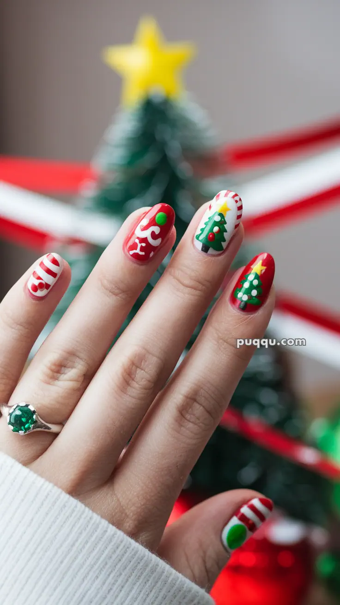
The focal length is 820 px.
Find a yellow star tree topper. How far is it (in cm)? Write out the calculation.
Pixel: (149, 63)
Edges: (112, 68), (194, 53)
Span in pixels = sqrt((194 - 112)^2 + (68 - 53)^2) = 83 px
True span ≈ 4.5 cm
Distance from the camera = focal length * true span / span in pixels = 820 * 4.5 / 83 = 44.5 cm
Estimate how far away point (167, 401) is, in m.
0.265
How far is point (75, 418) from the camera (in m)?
0.257
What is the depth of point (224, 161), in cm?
43.1
